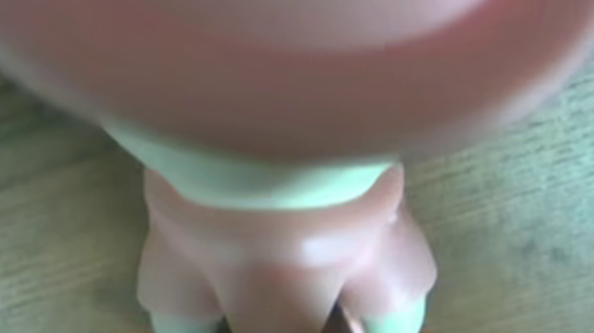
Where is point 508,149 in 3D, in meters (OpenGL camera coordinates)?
(0.042, 0.004, -0.118)

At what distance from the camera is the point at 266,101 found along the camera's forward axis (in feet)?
0.284

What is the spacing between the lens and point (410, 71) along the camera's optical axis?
9.5 centimetres

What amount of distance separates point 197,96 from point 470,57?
4.7 cm

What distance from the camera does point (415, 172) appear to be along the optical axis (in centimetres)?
12.0

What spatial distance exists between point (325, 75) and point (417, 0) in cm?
1.9

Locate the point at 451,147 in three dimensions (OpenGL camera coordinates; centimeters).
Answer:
(2.9, 0.4, -11.2)

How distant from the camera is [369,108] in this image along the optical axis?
0.303ft

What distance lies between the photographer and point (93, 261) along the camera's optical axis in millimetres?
126

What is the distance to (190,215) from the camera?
0.091 metres

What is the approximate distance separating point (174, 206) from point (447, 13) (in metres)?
0.054

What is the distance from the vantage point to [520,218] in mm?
128

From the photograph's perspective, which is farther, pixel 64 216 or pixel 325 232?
pixel 64 216

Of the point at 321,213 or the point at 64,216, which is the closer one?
the point at 321,213

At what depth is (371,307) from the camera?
0.114m

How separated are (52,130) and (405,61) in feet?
0.222

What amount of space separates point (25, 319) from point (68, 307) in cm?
1.1

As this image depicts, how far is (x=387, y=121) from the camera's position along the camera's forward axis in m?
0.094

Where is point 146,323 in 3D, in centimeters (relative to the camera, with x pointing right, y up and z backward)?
(-3.6, -3.7, -13.7)

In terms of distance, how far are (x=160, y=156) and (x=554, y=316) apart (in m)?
0.107

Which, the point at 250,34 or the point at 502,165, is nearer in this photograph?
the point at 250,34
